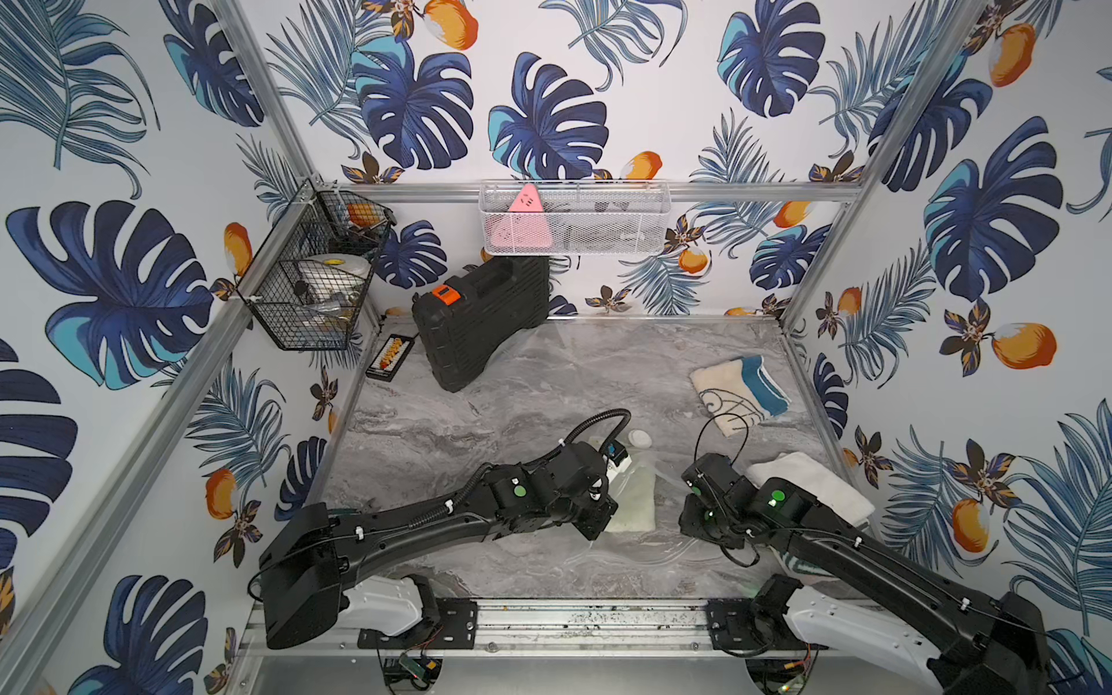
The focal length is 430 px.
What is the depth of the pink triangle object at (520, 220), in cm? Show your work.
Endpoints: (520, 190), (520, 249)
Actual size ~ 11.9 cm
Apparent size = 249 - 190 = 59 px
Depth = focal length * actual size / apparent size = 430 * 11.9 / 59 = 86.7 cm
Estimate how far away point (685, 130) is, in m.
0.86
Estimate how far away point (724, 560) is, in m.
0.83
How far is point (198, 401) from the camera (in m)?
0.61
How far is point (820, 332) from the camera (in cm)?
113.2
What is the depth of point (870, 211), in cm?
95.6
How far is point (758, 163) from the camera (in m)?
0.92
